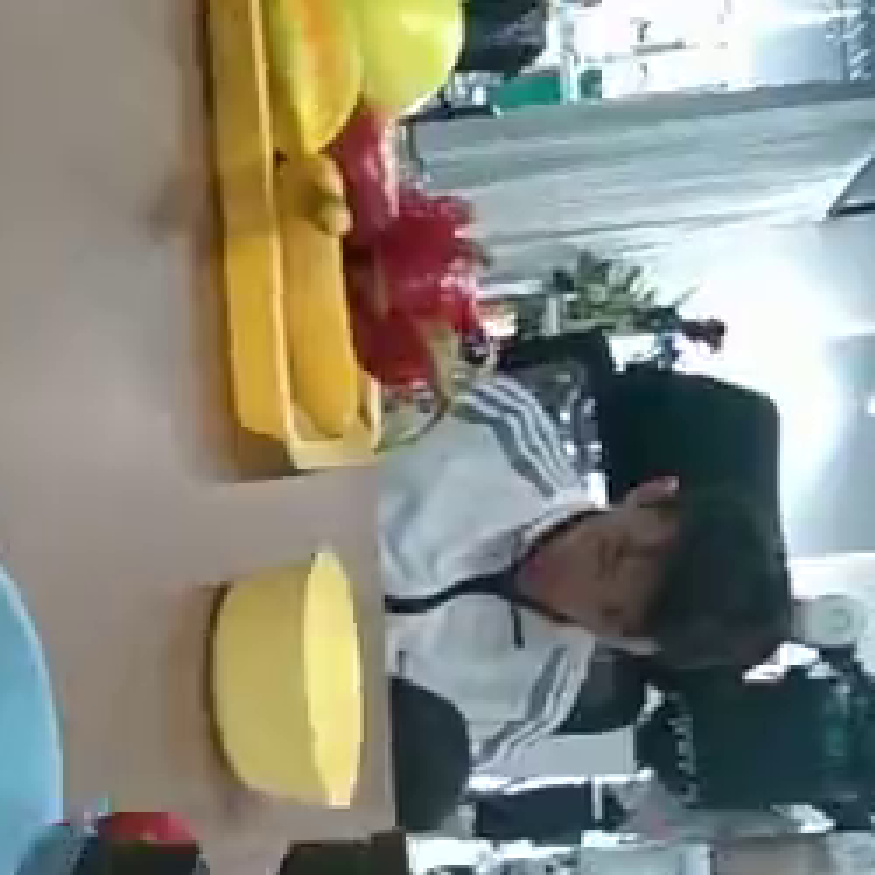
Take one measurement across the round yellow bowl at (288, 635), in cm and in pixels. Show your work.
Real size ≈ 10.0 cm
Edges: (287, 568), (287, 796)
Size in pixels = 796 - 568 = 228 px
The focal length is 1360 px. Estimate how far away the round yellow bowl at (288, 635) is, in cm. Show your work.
Distance from the camera = focal length · real size / size in pixels = 1360 · 10.0 / 228 = 59.6 cm
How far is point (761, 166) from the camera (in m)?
6.57
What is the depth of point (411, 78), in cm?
76.1
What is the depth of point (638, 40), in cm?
652.9
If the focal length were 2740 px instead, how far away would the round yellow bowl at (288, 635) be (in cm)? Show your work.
Distance from the camera = focal length · real size / size in pixels = 2740 · 10.0 / 228 = 120.2 cm
